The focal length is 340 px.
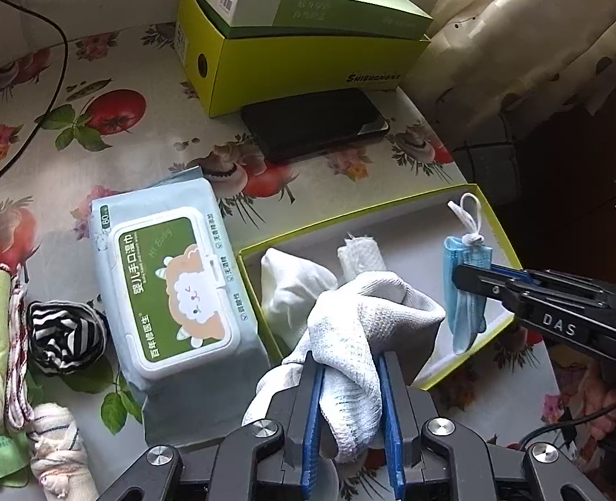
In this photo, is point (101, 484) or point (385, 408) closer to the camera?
point (385, 408)

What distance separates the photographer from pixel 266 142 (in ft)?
1.052

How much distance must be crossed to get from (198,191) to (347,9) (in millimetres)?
219

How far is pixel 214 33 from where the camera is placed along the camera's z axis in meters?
0.250

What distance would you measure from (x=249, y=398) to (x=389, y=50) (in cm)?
38.5

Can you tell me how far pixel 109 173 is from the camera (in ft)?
0.878

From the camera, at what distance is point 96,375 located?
0.671 feet

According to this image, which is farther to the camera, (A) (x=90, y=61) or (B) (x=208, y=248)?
(A) (x=90, y=61)

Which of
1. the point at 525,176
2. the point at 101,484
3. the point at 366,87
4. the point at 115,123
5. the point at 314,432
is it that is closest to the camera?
the point at 314,432

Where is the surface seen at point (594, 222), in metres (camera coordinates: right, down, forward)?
(0.804, -0.099, 0.720)

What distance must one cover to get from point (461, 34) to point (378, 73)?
0.457 feet

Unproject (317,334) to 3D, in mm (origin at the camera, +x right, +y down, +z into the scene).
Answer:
(3, 26, 104)

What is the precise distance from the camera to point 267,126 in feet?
1.083

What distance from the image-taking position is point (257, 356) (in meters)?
0.195

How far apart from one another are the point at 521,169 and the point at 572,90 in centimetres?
32.2

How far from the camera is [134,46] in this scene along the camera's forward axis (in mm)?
335

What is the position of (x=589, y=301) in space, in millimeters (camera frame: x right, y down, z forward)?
(162, 27, 147)

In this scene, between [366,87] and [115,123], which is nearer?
[115,123]

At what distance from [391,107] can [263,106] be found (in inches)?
7.27

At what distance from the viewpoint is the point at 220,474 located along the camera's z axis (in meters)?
0.061

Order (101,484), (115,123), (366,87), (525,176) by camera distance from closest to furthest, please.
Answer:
1. (101,484)
2. (115,123)
3. (366,87)
4. (525,176)

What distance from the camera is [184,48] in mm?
318
